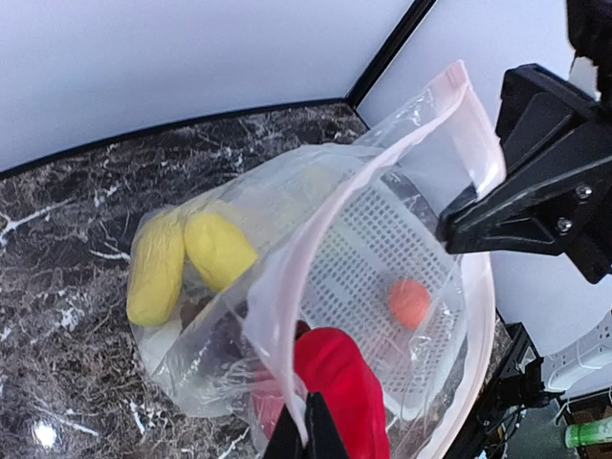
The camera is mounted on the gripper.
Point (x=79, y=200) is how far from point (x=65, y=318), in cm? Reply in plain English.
distance from point (x=65, y=318) to point (x=79, y=200) is roughly 17.0 centimetres
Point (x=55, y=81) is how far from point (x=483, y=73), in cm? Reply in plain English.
distance from point (x=483, y=73) to point (x=55, y=81) is roughly 77.2 centimetres
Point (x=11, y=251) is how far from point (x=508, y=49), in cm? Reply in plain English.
distance from point (x=508, y=49) to point (x=11, y=251) is roughly 91.9 centimetres
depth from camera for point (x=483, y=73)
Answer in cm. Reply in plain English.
Point (x=483, y=73) sits 56.7 centimetres from the camera.
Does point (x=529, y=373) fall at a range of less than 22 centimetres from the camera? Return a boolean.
false
